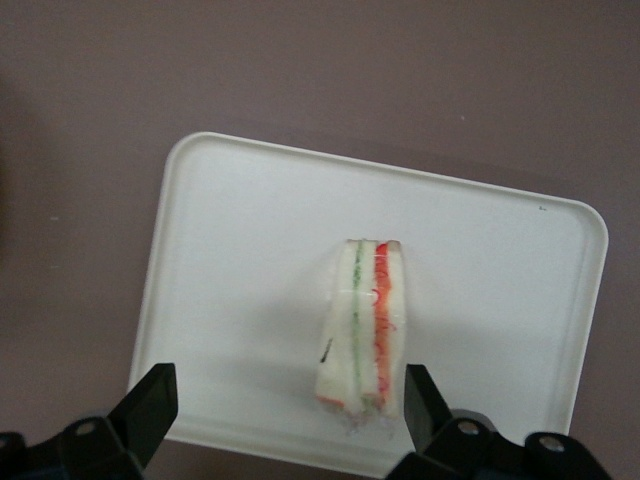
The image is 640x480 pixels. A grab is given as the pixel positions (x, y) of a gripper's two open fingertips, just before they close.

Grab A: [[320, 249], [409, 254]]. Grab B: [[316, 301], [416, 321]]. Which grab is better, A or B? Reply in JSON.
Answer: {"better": "B", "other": "off_balance"}

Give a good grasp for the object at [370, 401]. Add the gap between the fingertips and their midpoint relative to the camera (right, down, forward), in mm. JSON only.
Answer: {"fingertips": [[309, 333], [412, 342]], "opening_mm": 86, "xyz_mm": [32, 77, 324]}

